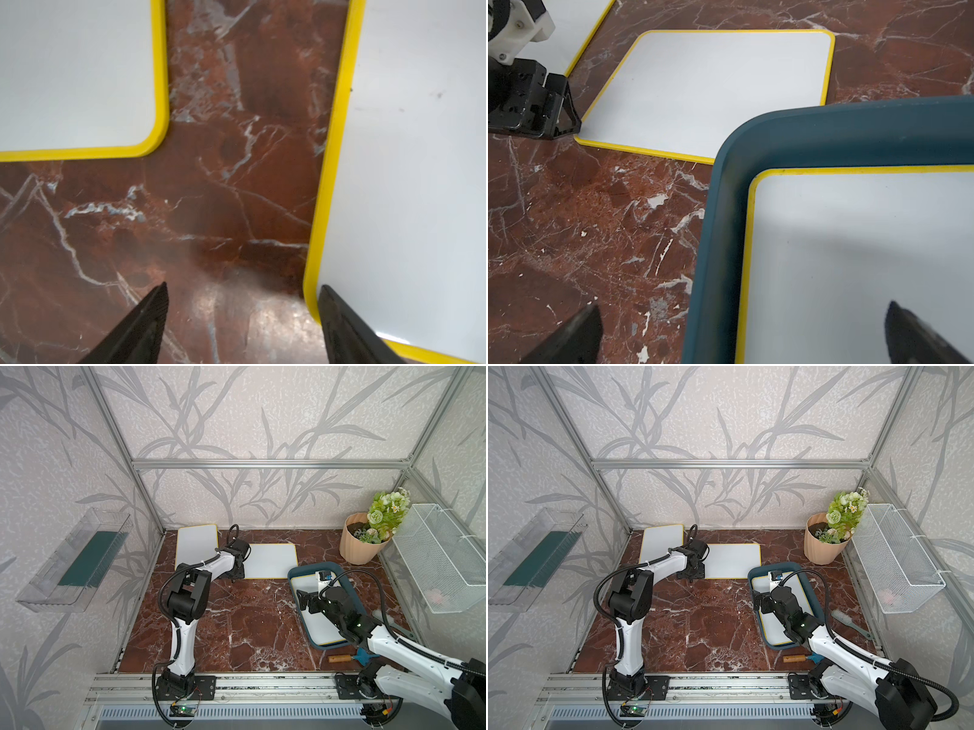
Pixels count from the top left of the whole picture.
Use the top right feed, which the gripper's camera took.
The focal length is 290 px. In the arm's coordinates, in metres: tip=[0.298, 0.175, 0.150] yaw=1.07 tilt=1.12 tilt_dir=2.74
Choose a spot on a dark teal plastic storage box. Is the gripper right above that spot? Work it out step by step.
Dark teal plastic storage box: at (919, 127)
Where the gripper would land: (779, 356)
Gap right in the image ≈ 0.123 m
Gap up in the image ≈ 0.138 m
Image right, in the arm's axes = (cos(yaw), sin(yaw)) = (cos(1.07), sin(1.07)) = (0.480, 0.877)
Image up, in the arm's axes = (-sin(yaw), cos(yaw)) = (-0.877, 0.480)
Move = gap right × image right + gap up × image up = 0.123 × (0.480, 0.877) + 0.138 × (-0.877, 0.480) = (-0.062, 0.174) m
Goal = tip + move = (0.298, 0.175) + (-0.062, 0.174) = (0.236, 0.349) m
Distance to move = √((-0.062)² + 0.174²) = 0.185 m
Lined up (within 0.02 m)? 0.185 ≥ 0.02, so no
